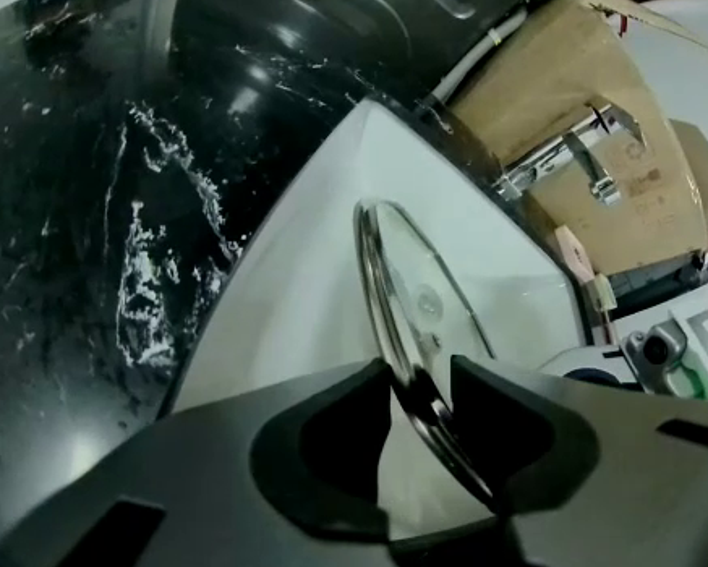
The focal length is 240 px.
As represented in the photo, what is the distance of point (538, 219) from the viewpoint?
295 millimetres

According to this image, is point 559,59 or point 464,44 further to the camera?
point 464,44

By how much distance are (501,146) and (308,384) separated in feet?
1.284

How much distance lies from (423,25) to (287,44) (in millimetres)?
284

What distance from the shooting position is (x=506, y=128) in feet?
0.865

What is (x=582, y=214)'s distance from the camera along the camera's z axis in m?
0.300

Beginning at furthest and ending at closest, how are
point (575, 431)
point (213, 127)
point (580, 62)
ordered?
point (580, 62) > point (213, 127) > point (575, 431)

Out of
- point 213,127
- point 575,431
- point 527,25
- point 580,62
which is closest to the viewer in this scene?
point 575,431

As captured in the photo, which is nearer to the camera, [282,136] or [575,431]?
[575,431]

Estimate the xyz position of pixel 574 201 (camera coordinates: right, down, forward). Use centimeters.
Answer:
(36.7, -12.9, 29.0)

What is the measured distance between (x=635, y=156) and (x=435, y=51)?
1.201 feet

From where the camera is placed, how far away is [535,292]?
348 millimetres

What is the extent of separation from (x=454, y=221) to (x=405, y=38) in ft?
1.047

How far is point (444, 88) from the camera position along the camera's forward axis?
1.103 feet

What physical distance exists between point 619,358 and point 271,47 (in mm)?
334

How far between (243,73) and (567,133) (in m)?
0.334

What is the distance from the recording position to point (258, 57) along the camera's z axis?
0.122 m

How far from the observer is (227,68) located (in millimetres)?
108

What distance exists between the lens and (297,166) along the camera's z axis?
0.114 metres

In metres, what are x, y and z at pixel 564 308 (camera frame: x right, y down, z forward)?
(0.343, 0.056, 0.315)

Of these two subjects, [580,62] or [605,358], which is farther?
[580,62]

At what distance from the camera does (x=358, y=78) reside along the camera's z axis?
173 millimetres

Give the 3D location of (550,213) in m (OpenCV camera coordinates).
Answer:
(0.349, -0.119, 0.336)
